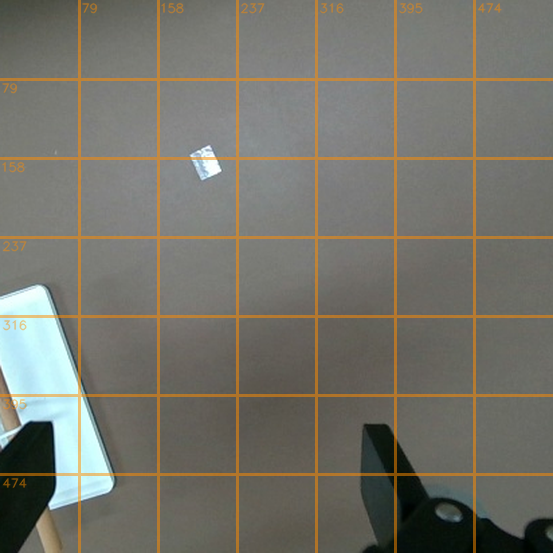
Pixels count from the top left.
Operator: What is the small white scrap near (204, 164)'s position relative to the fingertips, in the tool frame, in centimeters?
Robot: 3.2 cm left, 10.5 cm up and 40.4 cm forward.
